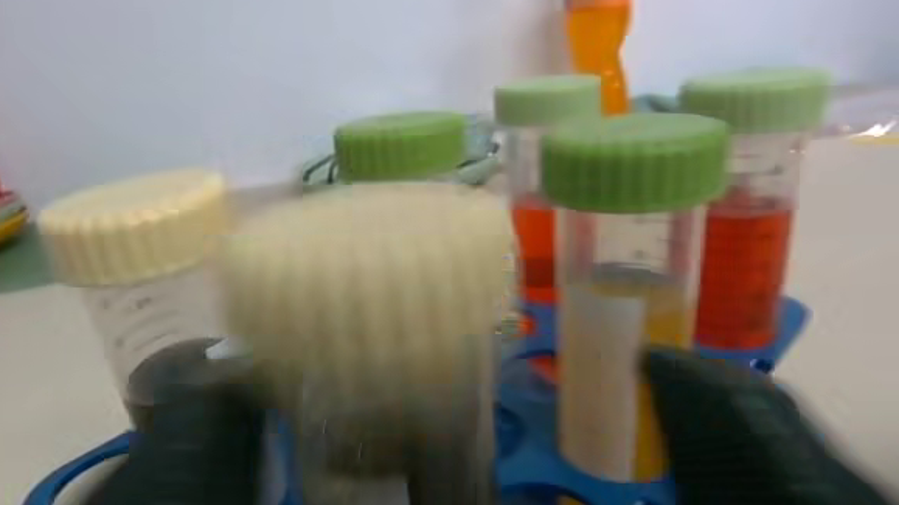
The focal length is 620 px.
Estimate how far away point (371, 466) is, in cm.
7.6
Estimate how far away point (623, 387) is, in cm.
11.3
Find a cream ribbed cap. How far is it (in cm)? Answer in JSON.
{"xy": [148, 227], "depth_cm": 10.8}
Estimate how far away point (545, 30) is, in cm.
65.0
